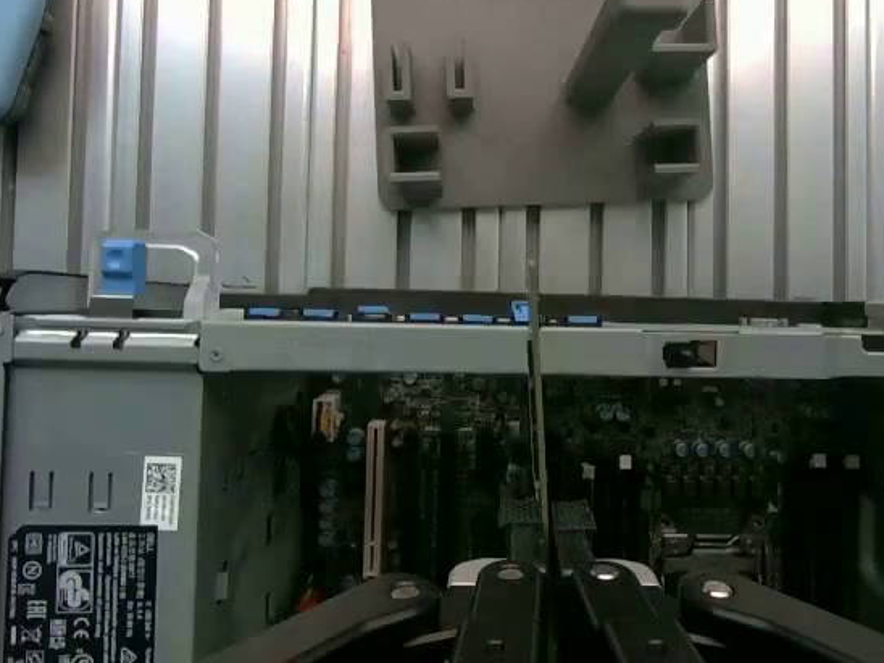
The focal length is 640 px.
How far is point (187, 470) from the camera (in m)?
0.222
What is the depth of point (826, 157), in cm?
41.0
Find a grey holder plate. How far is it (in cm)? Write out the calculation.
Location: (526, 94)
Edges: (375, 49), (714, 42)
Size in pixels = sqrt((714 - 375)^2 + (49 - 42)^2) = 339 px
Physical size ≈ 20.0 cm
Distance from the camera = focal length * physical size / size in pixels = 640 * 20.0 / 339 = 37.8 cm
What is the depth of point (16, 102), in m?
0.360
